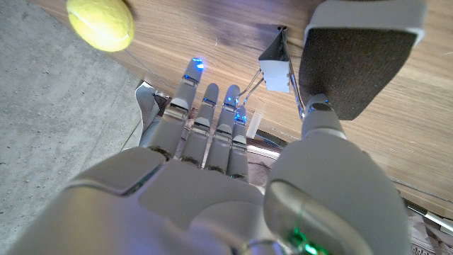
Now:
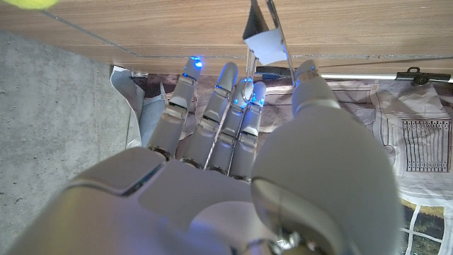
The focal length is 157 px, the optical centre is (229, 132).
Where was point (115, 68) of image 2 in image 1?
[144, 83]
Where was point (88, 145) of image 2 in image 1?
[89, 137]
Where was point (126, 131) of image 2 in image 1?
[128, 137]
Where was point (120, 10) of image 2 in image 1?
[163, 57]
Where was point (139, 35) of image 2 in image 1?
[171, 74]
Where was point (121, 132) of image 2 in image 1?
[123, 136]
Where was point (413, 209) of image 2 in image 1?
out of view
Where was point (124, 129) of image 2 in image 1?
[127, 135]
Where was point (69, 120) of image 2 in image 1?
[84, 111]
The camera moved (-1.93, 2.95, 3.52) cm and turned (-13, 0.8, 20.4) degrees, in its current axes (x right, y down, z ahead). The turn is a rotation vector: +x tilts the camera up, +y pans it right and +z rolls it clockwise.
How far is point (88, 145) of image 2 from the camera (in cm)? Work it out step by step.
Match in image 1: (89, 137)
Lens distortion: small
Without the rotation = (89, 137) rotated by (13, -0.8, -20.4) degrees = (92, 151)
Disparity in y = 151 - 145 = 6 px, too small to triangulate
Estimated depth ≈ 60.6 cm
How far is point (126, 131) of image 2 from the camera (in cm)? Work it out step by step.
Match in image 1: (128, 137)
Lens distortion: small
Without the rotation = (128, 137) rotated by (13, -0.8, -20.4) degrees = (128, 137)
Disparity in y = 137 - 131 = 6 px, too small to triangulate
Estimated depth ≈ 77.8 cm
